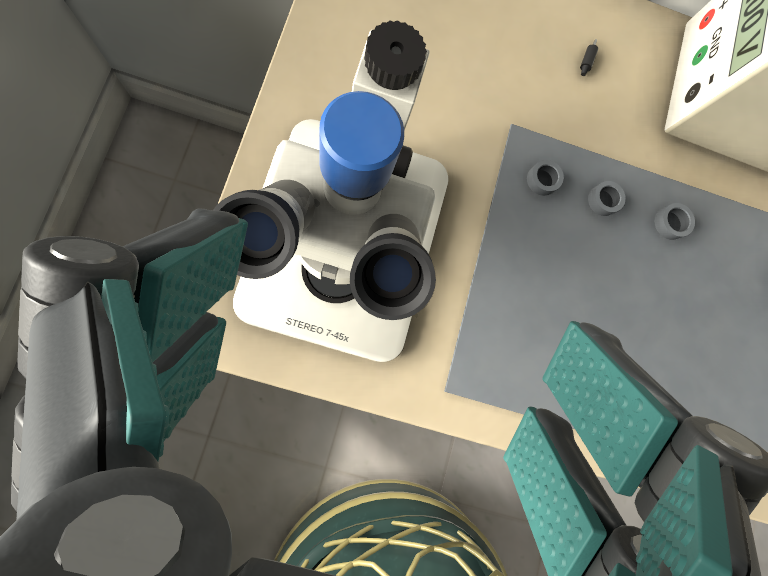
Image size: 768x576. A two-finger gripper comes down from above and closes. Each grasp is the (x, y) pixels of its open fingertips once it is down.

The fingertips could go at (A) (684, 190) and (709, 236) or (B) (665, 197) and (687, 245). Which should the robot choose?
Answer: B

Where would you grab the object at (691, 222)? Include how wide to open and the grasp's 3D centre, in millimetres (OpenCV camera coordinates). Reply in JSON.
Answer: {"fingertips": [[659, 199], [683, 247]], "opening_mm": 61, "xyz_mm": [330, -75, 529]}

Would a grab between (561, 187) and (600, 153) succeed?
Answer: No

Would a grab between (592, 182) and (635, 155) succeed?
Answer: No

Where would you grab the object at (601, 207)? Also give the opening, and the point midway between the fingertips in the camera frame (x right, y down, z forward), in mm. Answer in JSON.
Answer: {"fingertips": [[589, 178], [617, 221]], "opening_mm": 58, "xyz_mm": [249, -100, 522]}

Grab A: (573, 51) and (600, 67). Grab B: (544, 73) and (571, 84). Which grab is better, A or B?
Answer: A

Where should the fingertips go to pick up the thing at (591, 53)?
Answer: [[572, 57], [598, 68]]

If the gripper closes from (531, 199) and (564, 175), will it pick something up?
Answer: Yes

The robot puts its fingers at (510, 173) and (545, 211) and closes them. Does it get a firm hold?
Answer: No

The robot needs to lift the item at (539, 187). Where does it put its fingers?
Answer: [[526, 160], [559, 199]]

